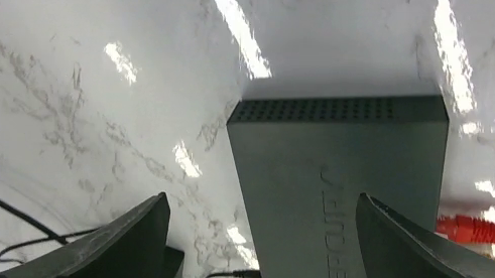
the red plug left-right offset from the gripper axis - Right by 10 centimeters.
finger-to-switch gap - 7 centimeters.
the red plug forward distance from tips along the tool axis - 2 centimeters.
